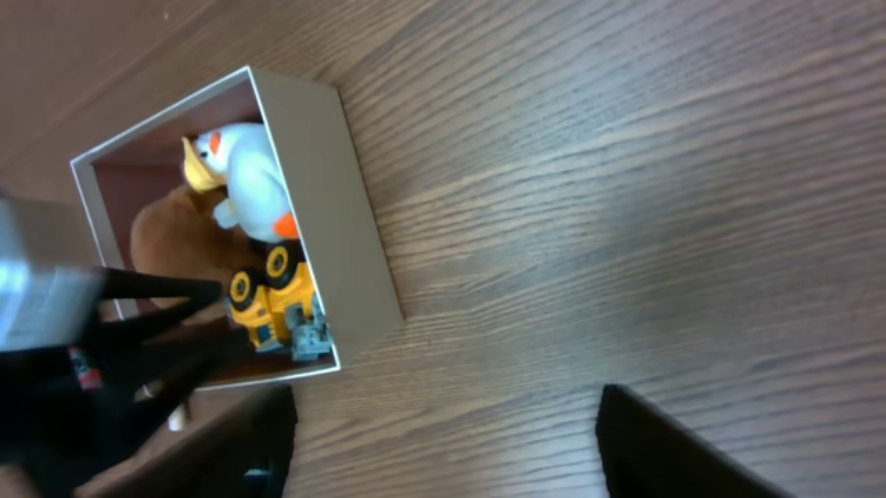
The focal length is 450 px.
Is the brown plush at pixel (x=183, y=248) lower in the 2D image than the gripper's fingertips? No.
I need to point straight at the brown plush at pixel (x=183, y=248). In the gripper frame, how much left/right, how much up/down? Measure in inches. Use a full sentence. The alignment correction needed for the brown plush at pixel (x=183, y=248) in the gripper frame is 7.7 inches left and 2.8 inches down.
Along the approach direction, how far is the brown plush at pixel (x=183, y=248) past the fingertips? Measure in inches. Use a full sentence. For the fingertips to be even with the brown plush at pixel (x=183, y=248), the arm must advance 9.3 inches.
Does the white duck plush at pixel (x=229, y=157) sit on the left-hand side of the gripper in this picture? Yes.
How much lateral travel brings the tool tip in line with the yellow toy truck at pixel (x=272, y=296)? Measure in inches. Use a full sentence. Lining my fingers up with the yellow toy truck at pixel (x=272, y=296) takes a sideways move of 4.8 inches left.
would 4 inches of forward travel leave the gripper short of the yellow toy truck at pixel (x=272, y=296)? Yes.
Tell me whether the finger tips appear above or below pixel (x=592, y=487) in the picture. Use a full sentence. The finger tips appear above pixel (x=592, y=487) in the picture.
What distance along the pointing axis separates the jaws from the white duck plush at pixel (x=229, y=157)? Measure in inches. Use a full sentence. The axial distance from the jaws to the white duck plush at pixel (x=229, y=157) is 9.9 inches.
